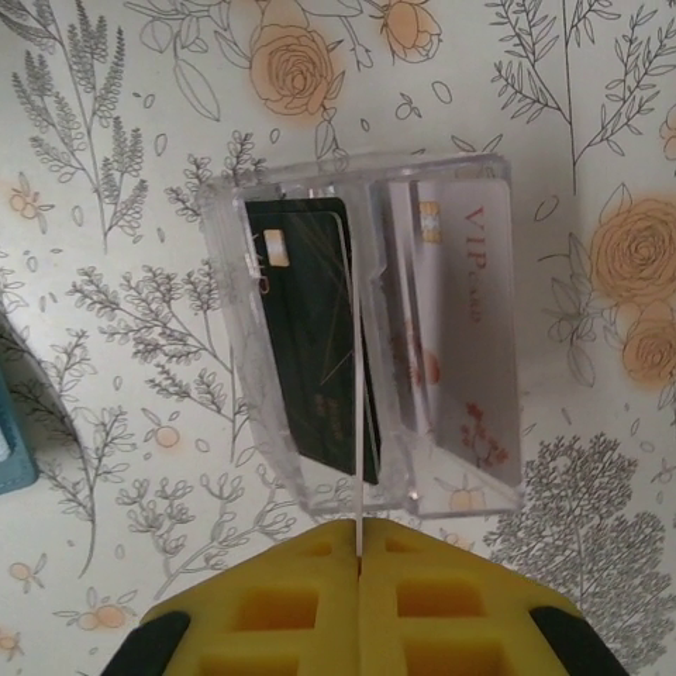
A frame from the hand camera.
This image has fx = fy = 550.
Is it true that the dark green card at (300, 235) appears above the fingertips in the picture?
Yes.

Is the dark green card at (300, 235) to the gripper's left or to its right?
Left, no doubt.

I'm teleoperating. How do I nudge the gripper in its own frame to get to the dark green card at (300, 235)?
Move the gripper 1.4cm to the left, 3.3cm up and 8.0cm forward.

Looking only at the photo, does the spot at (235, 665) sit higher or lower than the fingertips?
In the photo, the spot at (235, 665) appears lower than the fingertips.

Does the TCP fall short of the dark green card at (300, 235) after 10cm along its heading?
No

